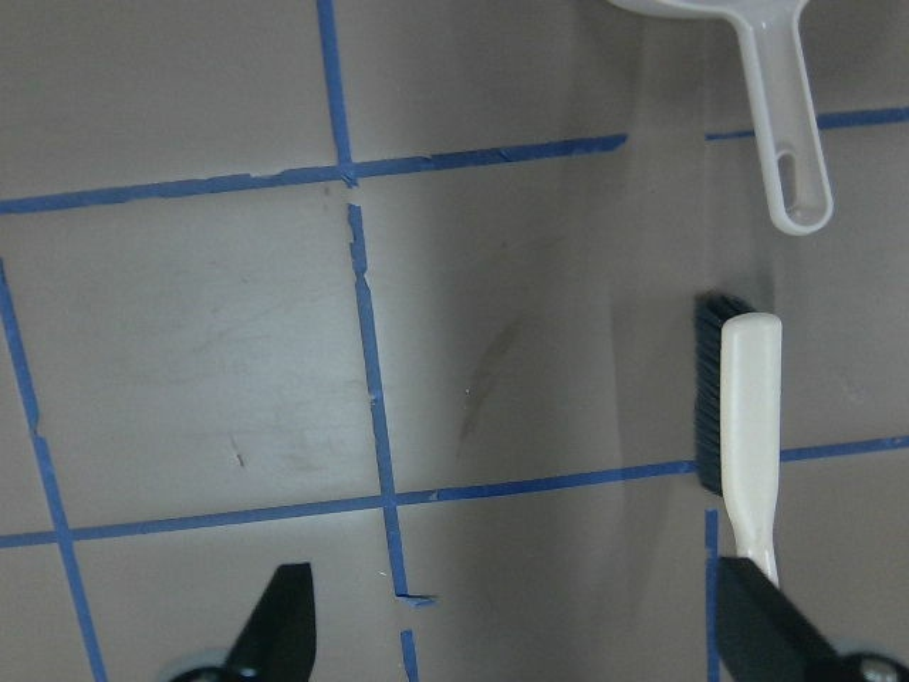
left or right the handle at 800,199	Right
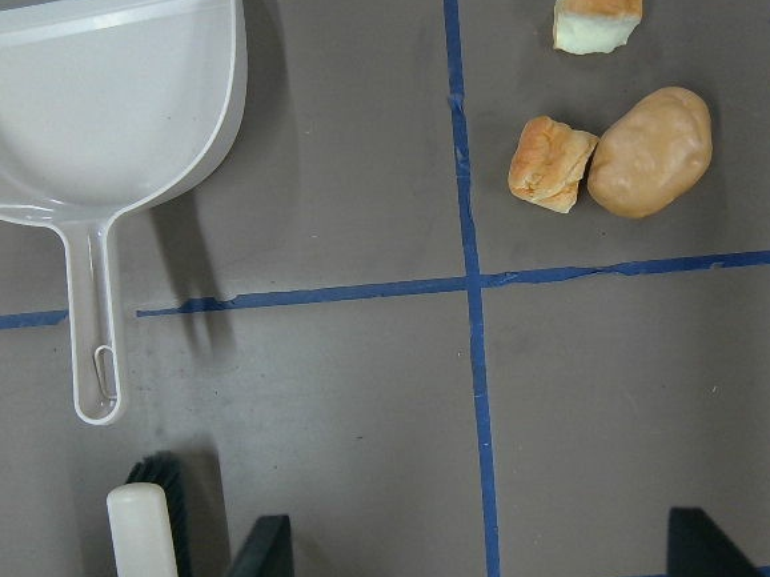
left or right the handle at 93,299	Left
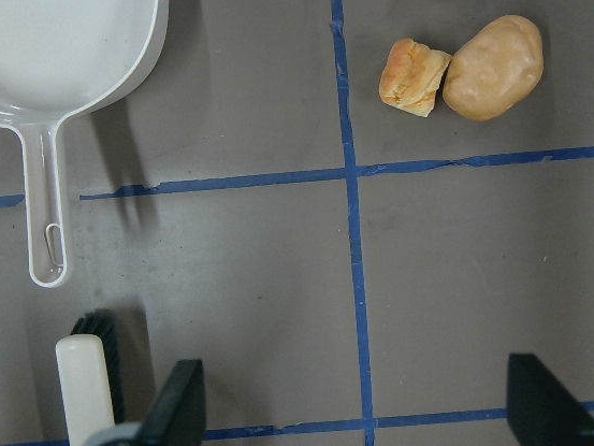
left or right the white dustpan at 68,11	Left
